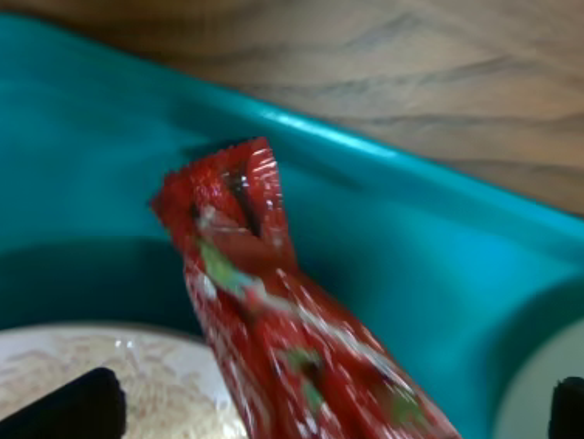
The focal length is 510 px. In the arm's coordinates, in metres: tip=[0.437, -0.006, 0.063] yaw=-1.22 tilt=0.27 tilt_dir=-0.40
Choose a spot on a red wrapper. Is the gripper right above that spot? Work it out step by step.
Red wrapper: pixel (353, 435)
Spot straight below the gripper: (317, 343)
Error right in the picture ≈ 0.008 m
Error up in the picture ≈ -0.022 m
Picture right, in the arm's axes = (cos(yaw), sin(yaw)) = (cos(-1.22), sin(-1.22)) = (0.344, -0.939)
Picture up, in the arm's axes = (-sin(yaw), cos(yaw)) = (0.939, 0.344)
Move = error right · picture right + error up · picture up = 0.008 · (0.344, -0.939) + (-0.022) · (0.939, 0.344) = (-0.018, -0.015) m
Goal = tip + move = (0.437, -0.006) + (-0.018, -0.015) = (0.419, -0.021) m
Length of the move = √((-0.018)² + (-0.015)²) = 0.023 m
Lined up (within 0.02 m)? 0.023 ≥ 0.02, so no
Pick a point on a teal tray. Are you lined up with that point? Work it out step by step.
Teal tray: pixel (19, 131)
Spot straight below the gripper: (317, 343)
Error right in the picture ≈ -0.073 m
Error up in the picture ≈ 0.044 m
Picture right, in the arm's axes = (cos(yaw), sin(yaw)) = (cos(-1.22), sin(-1.22)) = (0.344, -0.939)
Picture up, in the arm's axes = (-sin(yaw), cos(yaw)) = (0.939, 0.344)
Move = error right · picture right + error up · picture up = -0.073 · (0.344, -0.939) + 0.044 · (0.939, 0.344) = (0.016, 0.084) m
Goal = tip + move = (0.437, -0.006) + (0.016, 0.084) = (0.453, 0.078) m
Length of the move = √(0.016² + 0.084²) = 0.086 m
Lined up (within 0.02 m)? 0.086 ≥ 0.02, so no
